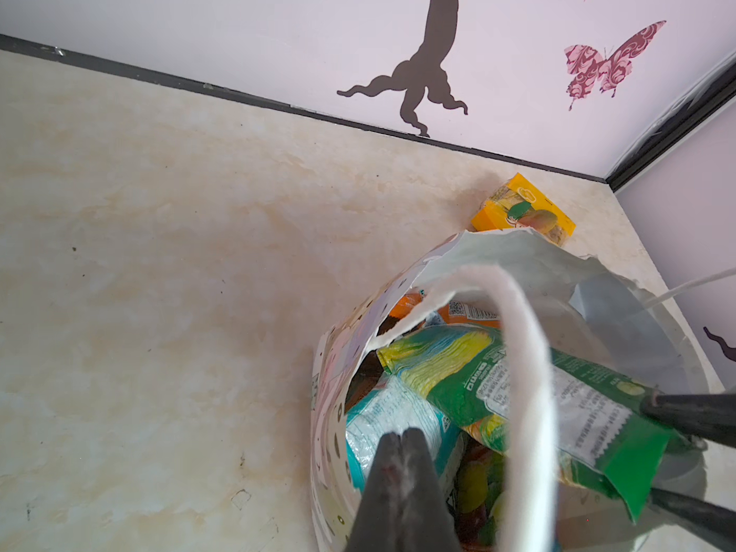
Report the depth value at the green packet @ (450, 364).
Answer: Around 19.2 centimetres
Sideways move to line up with the green packet @ (450, 364), please.
Answer: 3.0 centimetres to the right
